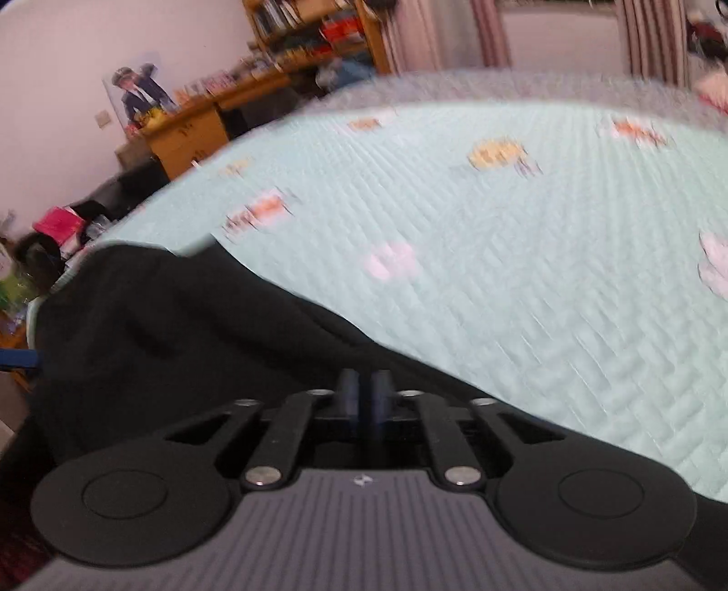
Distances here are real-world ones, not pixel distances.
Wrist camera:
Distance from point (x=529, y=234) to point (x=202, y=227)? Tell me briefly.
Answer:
Roughly 0.441 meters.
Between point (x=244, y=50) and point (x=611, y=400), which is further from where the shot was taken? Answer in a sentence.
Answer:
Point (x=244, y=50) sits farther back.
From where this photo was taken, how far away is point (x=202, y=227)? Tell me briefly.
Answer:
Roughly 0.466 meters.
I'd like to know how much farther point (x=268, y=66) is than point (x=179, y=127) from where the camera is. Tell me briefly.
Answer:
Around 0.547 meters, I think.
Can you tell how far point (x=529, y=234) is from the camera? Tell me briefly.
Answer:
Looks like 0.251 meters.
